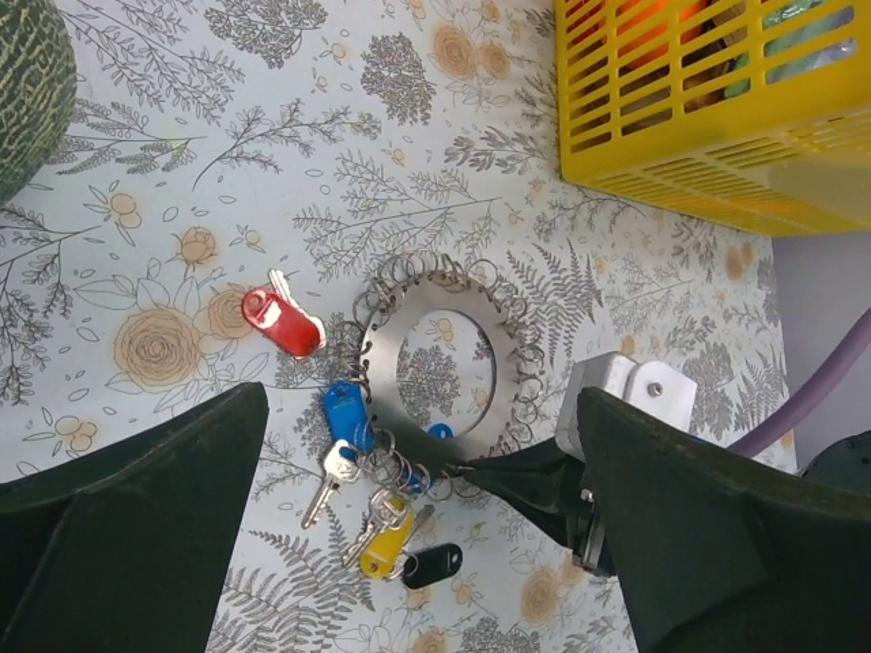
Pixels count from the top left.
Q1. If a printer prints this photo starting from its top edge, which of the silver key seen at (340, 470) or the red key seen at (297, 332) gets printed first?
A1. The red key

Q2. Suppose the black tag seen at (437, 563) stays put and the red key seen at (297, 332) is blown away from it. Would the red key seen at (297, 332) drift to the right in the photo?
A2. No

Q3. Suppose I flip the picture like a mirror. Where does the black tag seen at (437, 563) land relative to the red key seen at (297, 332): right or left?
A3. Left

Q4. Rejecting the object shown lower in the frame, which of the red key seen at (297, 332) or the silver key seen at (340, 470) would be chosen?
A4. The red key

